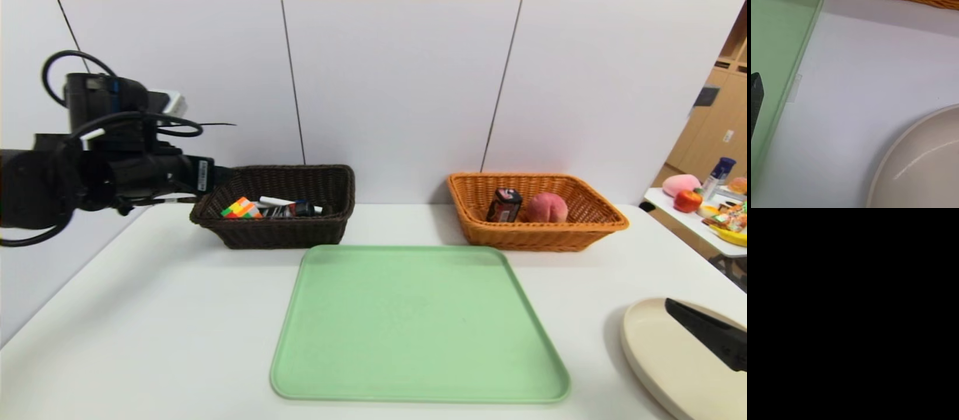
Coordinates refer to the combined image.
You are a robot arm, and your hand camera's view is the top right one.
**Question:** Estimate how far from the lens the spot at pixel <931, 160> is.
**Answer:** Depth: 28.7 cm.

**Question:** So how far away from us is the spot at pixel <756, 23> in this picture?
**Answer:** It's 36.8 cm away.

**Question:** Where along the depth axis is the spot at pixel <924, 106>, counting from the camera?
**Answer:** Its depth is about 32.7 cm.

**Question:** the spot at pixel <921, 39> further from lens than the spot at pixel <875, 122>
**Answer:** Yes.

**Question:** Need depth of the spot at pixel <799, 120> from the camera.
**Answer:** Maybe 31.2 cm.

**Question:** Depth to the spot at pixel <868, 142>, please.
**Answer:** 30.4 cm or so.

